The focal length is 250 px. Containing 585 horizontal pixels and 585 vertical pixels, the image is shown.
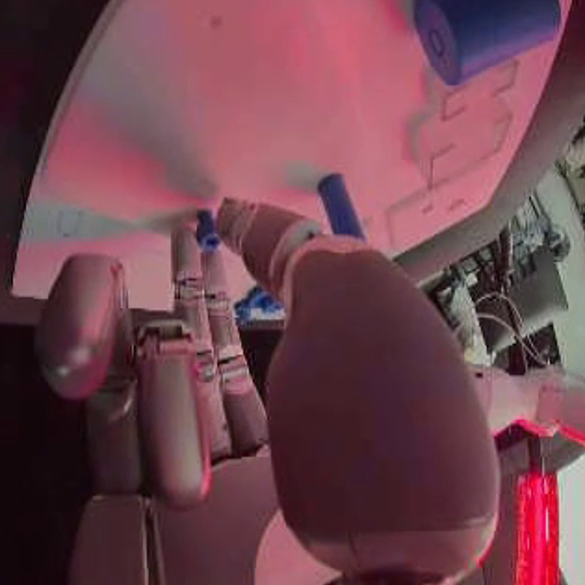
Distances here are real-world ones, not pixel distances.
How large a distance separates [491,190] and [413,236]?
0.125 metres

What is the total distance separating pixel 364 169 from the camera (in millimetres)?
158

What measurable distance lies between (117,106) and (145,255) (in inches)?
3.73

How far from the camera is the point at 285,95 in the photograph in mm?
96

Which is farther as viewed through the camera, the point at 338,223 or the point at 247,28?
the point at 338,223

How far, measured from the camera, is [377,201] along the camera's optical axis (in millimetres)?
199

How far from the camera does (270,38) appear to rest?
0.073m

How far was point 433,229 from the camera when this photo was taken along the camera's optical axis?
31.1 centimetres

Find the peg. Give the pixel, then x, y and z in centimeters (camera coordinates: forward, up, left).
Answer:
(340, 201), at (13.1, 3.9, -2.6)

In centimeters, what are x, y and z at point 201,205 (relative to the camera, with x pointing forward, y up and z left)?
(13.3, 4.0, 5.1)

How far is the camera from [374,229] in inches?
9.48

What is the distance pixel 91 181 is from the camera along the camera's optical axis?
8.6 cm

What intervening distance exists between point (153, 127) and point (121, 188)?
33mm

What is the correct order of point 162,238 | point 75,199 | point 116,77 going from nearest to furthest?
1. point 116,77
2. point 75,199
3. point 162,238

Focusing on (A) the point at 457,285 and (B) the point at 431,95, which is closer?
(B) the point at 431,95

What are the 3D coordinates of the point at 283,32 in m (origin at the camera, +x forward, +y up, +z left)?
(0.073, 0.076, 0.002)

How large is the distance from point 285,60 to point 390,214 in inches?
6.80

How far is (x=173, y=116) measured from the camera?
3.30 inches
